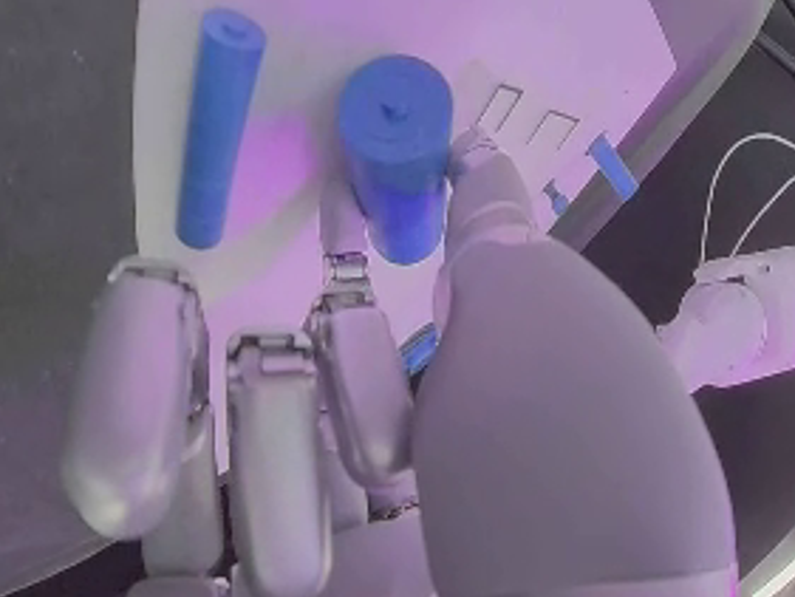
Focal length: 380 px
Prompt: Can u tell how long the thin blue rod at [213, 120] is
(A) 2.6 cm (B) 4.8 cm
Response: B

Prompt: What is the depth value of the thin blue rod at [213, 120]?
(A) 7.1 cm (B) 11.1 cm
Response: A

